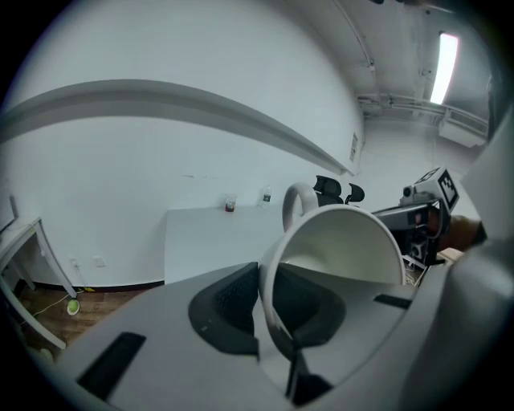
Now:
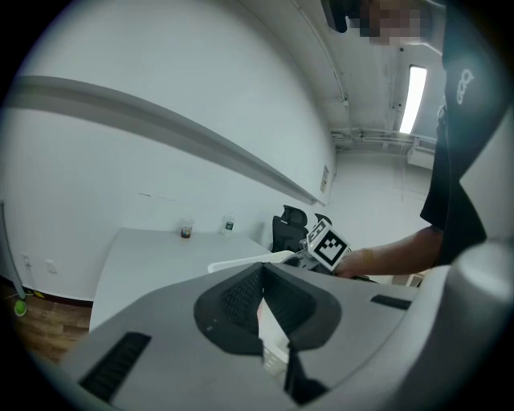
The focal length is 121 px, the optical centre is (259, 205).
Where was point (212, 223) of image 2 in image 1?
[250, 196]
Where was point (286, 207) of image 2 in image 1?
[319, 177]
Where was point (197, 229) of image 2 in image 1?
[238, 203]
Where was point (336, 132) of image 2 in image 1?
[363, 98]
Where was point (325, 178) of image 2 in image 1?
[354, 147]
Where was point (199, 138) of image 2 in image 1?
[232, 114]
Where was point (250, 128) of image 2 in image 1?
[281, 100]
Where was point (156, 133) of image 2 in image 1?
[189, 115]
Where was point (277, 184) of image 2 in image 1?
[308, 154]
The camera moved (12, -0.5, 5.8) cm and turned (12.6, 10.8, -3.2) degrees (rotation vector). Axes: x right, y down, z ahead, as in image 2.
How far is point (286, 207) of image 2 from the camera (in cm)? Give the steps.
Match in image 1: (319, 177)
Lens distortion: small
With the camera's turn undone = (319, 177) rotated by (-12.6, -10.8, 3.2) degrees = (292, 208)
Disparity in x = 292 - 286 = 6 px, too small to triangulate
Depth by eye ≈ 124.4 cm
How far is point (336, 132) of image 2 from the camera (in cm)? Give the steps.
Match in image 1: (363, 98)
Lens distortion: too large to triangulate
Depth by eye ≈ 223.6 cm
